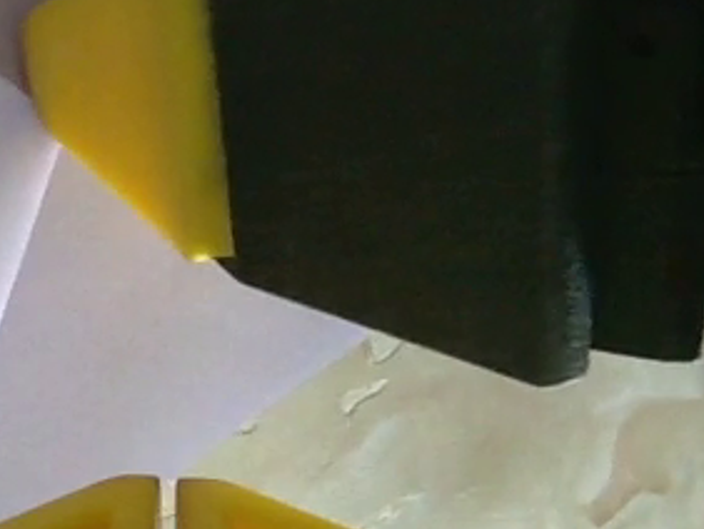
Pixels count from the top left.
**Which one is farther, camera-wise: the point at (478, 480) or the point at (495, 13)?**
point at (478, 480)

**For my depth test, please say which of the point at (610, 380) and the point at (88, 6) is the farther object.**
point at (610, 380)

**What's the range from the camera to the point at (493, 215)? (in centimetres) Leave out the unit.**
9.2

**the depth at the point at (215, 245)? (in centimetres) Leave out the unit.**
9.8

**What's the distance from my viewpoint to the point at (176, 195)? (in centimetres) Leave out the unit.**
9.7

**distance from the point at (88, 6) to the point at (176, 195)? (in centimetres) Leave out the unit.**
2.3

